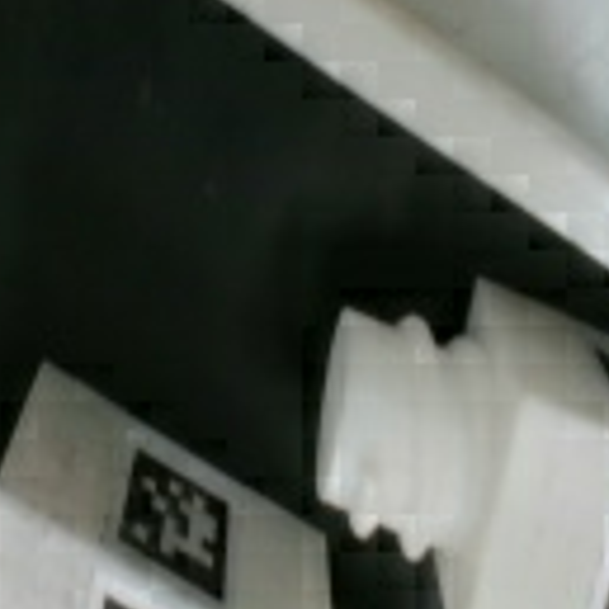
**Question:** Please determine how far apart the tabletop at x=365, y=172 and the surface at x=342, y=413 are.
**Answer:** 29 millimetres

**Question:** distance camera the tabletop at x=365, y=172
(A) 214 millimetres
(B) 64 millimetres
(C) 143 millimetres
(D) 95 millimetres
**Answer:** (C)

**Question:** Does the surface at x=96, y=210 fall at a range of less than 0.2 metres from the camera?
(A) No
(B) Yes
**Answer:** (B)

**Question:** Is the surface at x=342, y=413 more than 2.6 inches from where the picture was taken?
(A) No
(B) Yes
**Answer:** (B)

